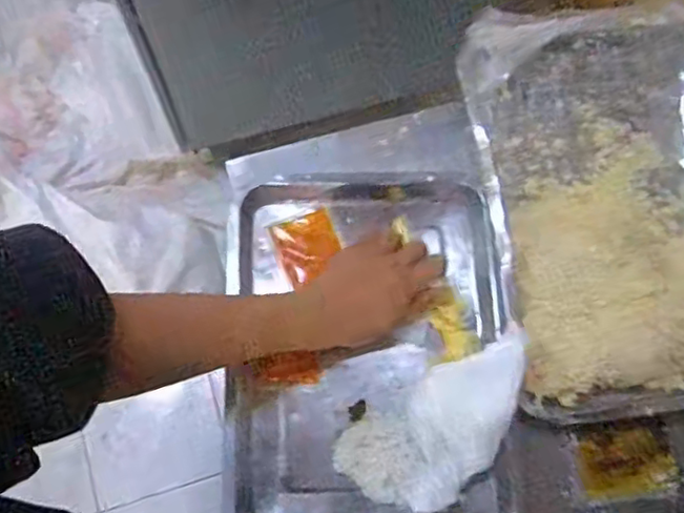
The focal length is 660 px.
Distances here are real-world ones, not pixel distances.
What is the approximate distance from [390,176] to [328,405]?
0.237 metres

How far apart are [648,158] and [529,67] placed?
15.1 cm

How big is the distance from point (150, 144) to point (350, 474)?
3.779 ft

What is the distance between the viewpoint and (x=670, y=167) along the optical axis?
67.8 cm

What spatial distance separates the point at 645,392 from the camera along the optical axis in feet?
1.950

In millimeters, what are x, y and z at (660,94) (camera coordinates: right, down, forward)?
(322, -164, 690)

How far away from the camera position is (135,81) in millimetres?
1545

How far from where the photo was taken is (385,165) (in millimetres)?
673

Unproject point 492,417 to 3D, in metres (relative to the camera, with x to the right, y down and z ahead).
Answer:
(0.128, 0.138, 0.563)

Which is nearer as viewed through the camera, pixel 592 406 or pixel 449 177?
pixel 592 406

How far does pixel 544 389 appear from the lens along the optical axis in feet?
1.925

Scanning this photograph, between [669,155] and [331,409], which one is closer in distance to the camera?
[331,409]

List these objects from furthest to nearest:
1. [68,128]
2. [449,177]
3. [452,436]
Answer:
[68,128], [449,177], [452,436]

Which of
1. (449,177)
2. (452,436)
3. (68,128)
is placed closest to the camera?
(452,436)

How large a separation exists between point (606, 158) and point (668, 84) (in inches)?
4.01

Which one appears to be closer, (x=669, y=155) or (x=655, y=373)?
(x=655, y=373)

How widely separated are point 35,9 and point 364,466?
1.601 metres

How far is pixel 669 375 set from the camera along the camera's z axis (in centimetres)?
59.8

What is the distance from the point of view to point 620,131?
68.3cm

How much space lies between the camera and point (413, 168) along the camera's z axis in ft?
2.195

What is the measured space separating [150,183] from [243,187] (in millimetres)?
950

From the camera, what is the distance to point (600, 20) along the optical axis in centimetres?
68.2

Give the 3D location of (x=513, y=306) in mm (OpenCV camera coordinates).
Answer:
(156, 46, 609)
